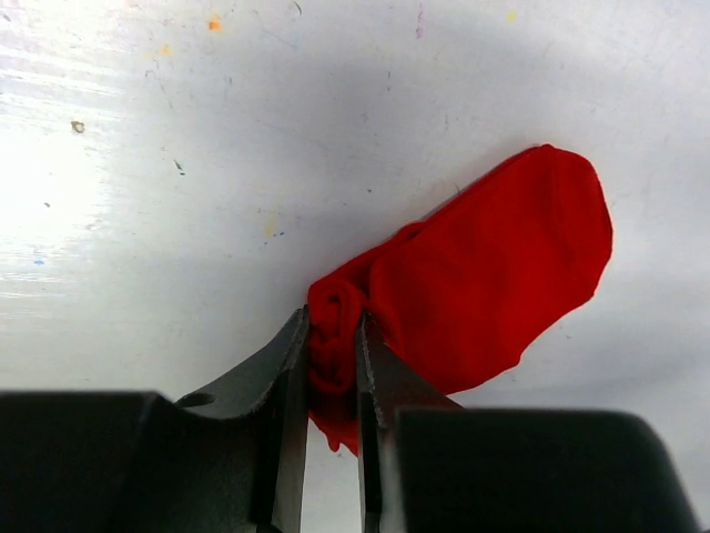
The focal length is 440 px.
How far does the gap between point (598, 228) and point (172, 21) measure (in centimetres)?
16.4

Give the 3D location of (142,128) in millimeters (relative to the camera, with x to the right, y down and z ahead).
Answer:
(-56, -37, 114)

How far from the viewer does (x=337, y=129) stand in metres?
0.132

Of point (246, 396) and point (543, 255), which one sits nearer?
point (246, 396)

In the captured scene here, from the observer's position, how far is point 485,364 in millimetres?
178

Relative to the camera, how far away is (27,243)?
117mm

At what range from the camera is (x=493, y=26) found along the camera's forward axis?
0.133 metres

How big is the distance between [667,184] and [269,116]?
0.572 feet

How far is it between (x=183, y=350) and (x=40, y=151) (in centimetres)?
7.2

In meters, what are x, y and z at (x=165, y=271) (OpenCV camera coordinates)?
(-0.058, 0.001, 0.133)

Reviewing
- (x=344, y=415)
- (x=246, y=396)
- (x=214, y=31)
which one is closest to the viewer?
(x=246, y=396)

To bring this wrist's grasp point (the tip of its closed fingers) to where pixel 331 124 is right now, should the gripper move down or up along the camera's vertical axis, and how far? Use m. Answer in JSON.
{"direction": "up", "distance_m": 0.061}

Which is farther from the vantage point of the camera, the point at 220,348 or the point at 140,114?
the point at 220,348

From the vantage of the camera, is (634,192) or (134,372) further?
(634,192)

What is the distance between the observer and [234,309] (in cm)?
14.6

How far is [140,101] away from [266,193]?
41mm

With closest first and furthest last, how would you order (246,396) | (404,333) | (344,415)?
1. (246,396)
2. (344,415)
3. (404,333)

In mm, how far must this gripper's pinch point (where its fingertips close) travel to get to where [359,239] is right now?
29

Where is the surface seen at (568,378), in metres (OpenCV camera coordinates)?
(0.113, 0.057, 0.226)

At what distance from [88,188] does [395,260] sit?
9.5cm

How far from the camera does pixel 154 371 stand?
0.480ft

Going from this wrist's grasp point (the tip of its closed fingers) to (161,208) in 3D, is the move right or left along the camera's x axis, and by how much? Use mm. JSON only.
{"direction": "left", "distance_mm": 50}

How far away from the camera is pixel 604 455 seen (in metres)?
0.031

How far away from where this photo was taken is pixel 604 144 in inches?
6.59

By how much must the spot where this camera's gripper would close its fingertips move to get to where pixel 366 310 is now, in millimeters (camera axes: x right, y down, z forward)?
(10, -3, 2)

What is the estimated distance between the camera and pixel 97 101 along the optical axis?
109mm
